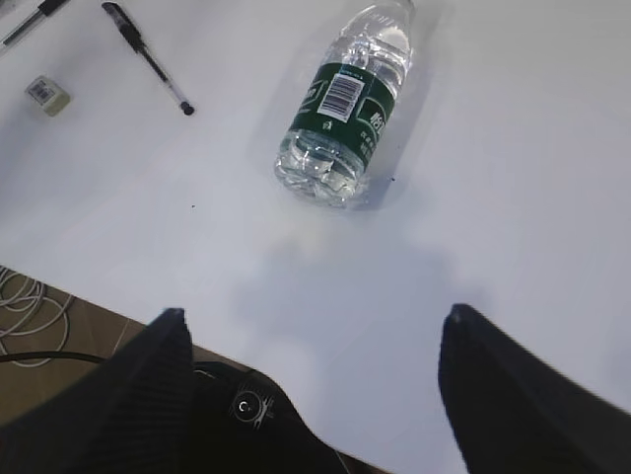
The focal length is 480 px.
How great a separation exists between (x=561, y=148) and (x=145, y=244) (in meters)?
0.312

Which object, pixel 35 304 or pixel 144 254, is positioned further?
pixel 35 304

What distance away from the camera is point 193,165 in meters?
0.386

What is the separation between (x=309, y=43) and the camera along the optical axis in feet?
1.335

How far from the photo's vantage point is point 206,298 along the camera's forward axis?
349 mm

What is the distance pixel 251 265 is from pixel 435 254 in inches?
5.13

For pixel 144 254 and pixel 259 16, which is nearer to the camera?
pixel 144 254

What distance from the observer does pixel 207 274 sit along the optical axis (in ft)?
1.165

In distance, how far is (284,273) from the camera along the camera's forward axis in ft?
1.133

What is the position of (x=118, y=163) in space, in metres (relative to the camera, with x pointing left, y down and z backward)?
(0.163, -0.045, -0.399)

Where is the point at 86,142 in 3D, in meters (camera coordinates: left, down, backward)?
(0.195, -0.063, -0.411)

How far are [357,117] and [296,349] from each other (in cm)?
16.0

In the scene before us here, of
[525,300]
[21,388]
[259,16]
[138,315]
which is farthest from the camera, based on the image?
[21,388]

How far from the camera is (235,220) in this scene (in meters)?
0.365

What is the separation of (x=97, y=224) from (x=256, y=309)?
150 mm

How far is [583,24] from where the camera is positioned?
1.218 ft

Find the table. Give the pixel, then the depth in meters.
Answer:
(512,179), 0.340 meters

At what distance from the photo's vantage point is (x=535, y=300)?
0.311m
